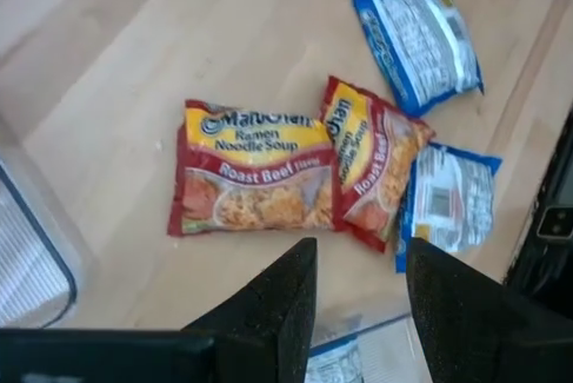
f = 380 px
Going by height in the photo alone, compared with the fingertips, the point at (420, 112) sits higher.
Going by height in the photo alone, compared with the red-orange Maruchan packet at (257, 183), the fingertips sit lower.
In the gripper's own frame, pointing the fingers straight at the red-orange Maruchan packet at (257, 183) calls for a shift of 66 mm left and 49 mm down.
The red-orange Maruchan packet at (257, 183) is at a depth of 309 mm.
